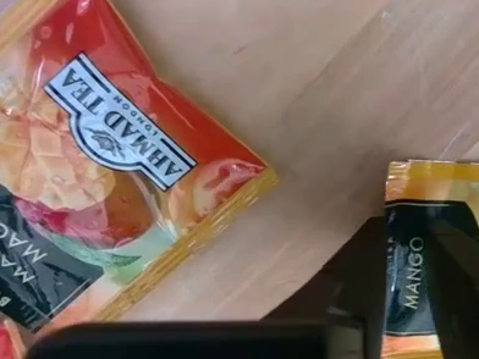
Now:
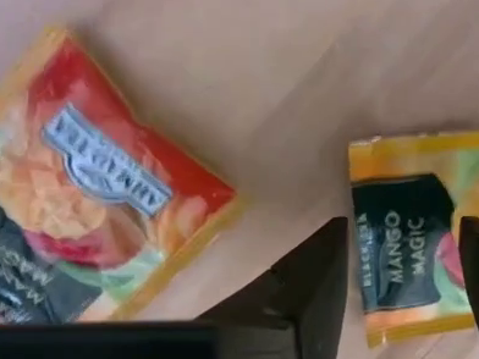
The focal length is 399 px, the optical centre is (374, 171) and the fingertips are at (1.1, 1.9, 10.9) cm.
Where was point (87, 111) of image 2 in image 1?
[102, 64]
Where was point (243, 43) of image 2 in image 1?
[281, 2]
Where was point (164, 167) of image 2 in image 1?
[188, 134]
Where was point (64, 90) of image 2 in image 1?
[76, 37]
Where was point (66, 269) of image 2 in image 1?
[63, 244]
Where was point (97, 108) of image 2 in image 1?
[114, 61]
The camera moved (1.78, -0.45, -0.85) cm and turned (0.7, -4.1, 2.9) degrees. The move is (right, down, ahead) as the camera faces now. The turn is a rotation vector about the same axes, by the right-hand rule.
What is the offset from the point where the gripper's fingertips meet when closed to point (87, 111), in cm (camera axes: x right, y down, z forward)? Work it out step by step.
Same point in image 1: (102, 64)
Lens distortion: small
Corrected for the turn = (102, 64) rotated by (-0.7, 4.1, -2.9) degrees = (138, 86)
Shift in x = 138 - 87 = 51 px
Pixels from centre = 138 - 374 = -236 px
Depth = (focal length * move right - pixels from centre * move ahead) / shift = (399 * 1.78 - (-236) * (-0.85)) / 51 = (710.22 - 200.6) / 51 = 509.62 / 51 = 10.0 cm
Right of the camera = (x - centre x) * depth / focal length = (87 - 374) * 10.0 / 399 = -7.2 cm
Down from the camera = (y - centre y) * depth / focal length = (111 - 171) * 10.0 / 399 = -1.5 cm
Offset = (right, down, depth) - fingertips = (-7.2, -1.5, 10.0) - (1.1, 1.9, 10.9) = (-8.3, -3.4, -0.9) cm
Between the fingers? no
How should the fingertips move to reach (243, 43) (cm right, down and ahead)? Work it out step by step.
Same point in image 1: (281, 2)
Lens distortion: small
Corrected for the turn = (281, 2) rotated by (-0.7, 4.1, -2.9) degrees = (303, 14)
Shift in x = 303 - 243 = 60 px
Pixels from centre = 303 - 374 = -71 px
Depth = (focal length * move right - pixels from centre * move ahead) / shift = (399 * 1.78 - (-71) * (-0.85)) / 60 = (710.22 - 60.35) / 60 = 649.87 / 60 = 10.8 cm
Right of the camera = (x - centre x) * depth / focal length = (243 - 374) * 10.8 / 399 = -3.5 cm
Down from the camera = (y - centre y) * depth / focal length = (43 - 171) * 10.8 / 399 = -3.5 cm
Offset = (right, down, depth) - fingertips = (-3.5, -3.5, 10.8) - (1.1, 1.9, 10.9) = (-4.6, -5.4, -0.1) cm
Between the fingers? no
